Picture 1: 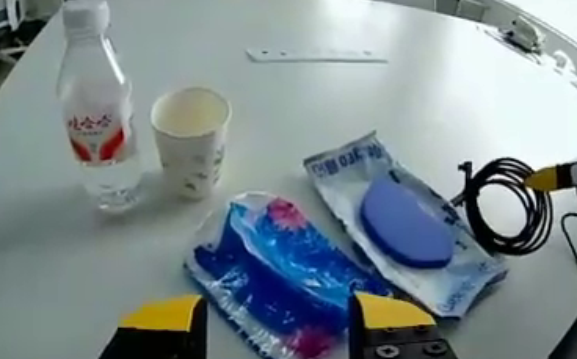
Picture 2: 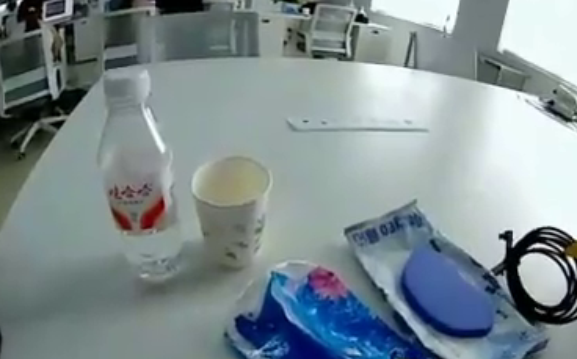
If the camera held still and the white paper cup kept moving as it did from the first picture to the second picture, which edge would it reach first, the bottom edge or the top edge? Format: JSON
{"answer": "the bottom edge"}
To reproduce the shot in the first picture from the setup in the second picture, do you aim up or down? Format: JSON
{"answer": "down"}
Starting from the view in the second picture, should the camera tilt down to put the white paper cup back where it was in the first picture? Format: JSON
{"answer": "yes"}
